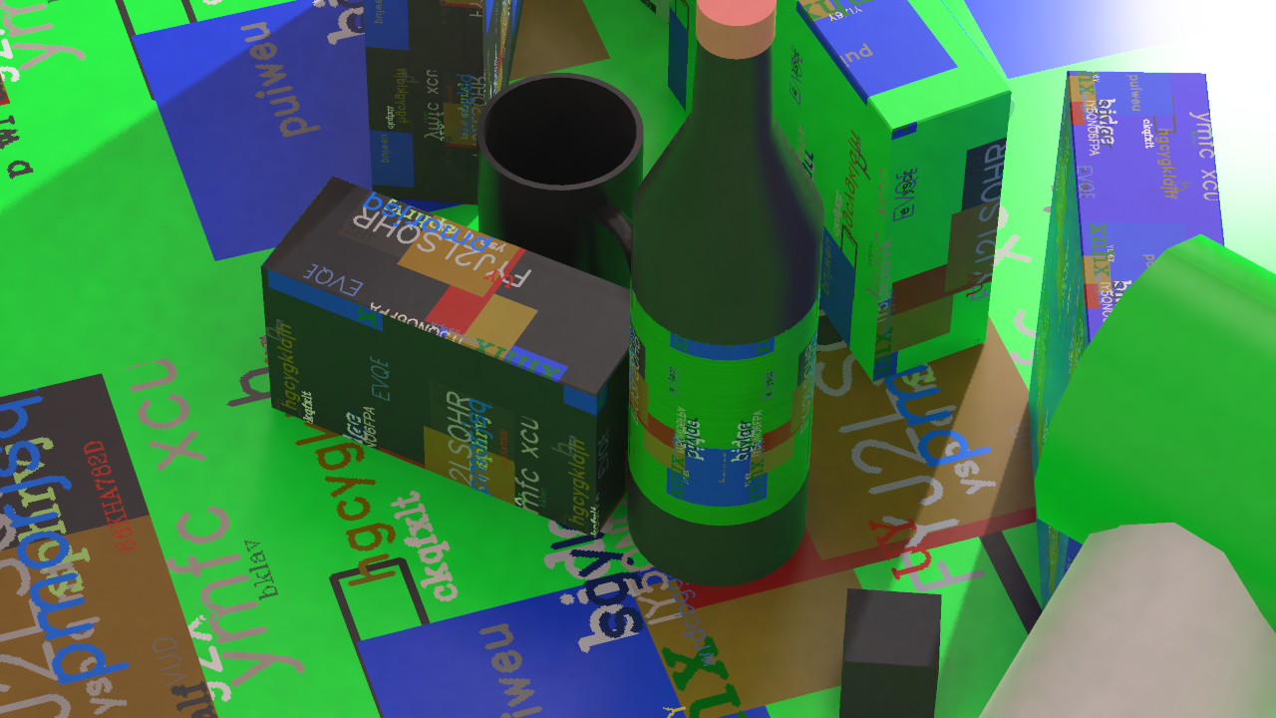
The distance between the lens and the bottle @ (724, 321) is 6 ft.
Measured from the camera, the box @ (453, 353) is 6 ft away.
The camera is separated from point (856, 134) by 6 ft.
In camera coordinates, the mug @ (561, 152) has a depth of 6 ft.
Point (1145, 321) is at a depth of 4 ft.
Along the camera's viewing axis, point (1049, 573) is 6 ft out.
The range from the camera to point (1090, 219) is 6 ft.
